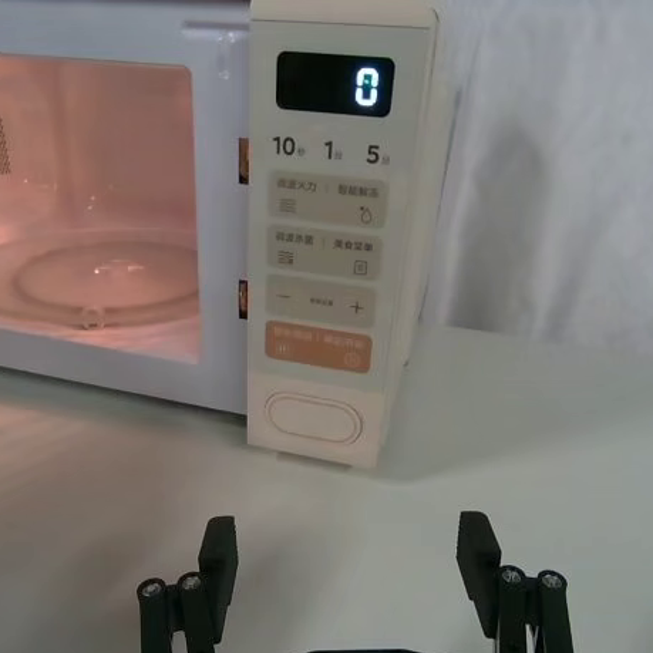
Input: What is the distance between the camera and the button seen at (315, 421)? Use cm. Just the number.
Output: 32.7
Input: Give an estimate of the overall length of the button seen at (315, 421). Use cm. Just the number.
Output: 5.8
